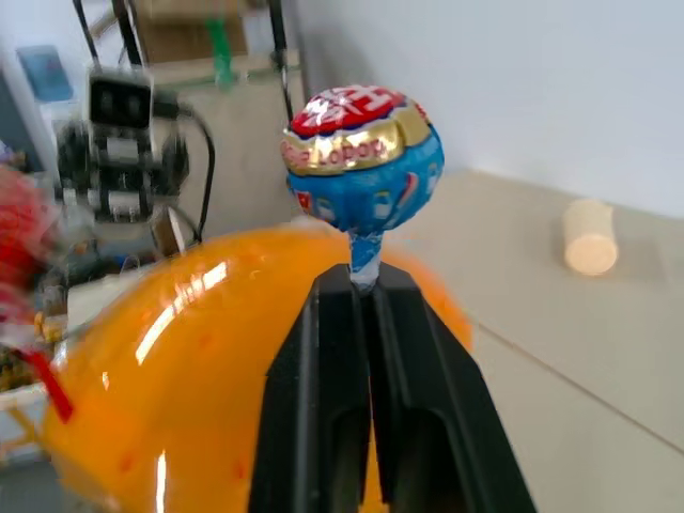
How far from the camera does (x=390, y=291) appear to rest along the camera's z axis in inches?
3.15

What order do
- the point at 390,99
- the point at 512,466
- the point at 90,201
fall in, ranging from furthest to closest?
1. the point at 90,201
2. the point at 390,99
3. the point at 512,466

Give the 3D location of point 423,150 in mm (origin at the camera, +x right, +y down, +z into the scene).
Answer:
(16, -19, 77)

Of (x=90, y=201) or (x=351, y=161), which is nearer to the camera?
(x=351, y=161)

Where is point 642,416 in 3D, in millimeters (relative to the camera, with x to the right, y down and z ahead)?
(224, 118, 305)

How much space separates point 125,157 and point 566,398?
0.372 metres

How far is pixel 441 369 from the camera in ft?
0.208

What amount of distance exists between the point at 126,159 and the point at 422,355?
0.295 m

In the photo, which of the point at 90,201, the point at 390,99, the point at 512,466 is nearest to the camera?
the point at 512,466

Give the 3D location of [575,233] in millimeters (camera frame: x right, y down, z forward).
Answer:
(271, -25, 474)

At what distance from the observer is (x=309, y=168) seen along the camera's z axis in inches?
3.10

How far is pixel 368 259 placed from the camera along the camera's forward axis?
0.274 ft

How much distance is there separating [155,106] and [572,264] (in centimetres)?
45.1

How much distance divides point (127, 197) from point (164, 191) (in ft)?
0.091

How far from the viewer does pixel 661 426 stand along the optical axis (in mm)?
295

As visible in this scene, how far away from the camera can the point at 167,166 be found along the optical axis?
29.3 centimetres

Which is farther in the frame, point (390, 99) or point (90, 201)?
point (90, 201)

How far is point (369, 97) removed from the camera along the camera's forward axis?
81mm

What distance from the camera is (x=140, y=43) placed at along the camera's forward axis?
933mm

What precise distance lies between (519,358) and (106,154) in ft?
1.204

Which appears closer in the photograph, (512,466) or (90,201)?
(512,466)

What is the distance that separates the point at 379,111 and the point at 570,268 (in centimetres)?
49.1

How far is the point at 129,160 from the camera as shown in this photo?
29.8 cm
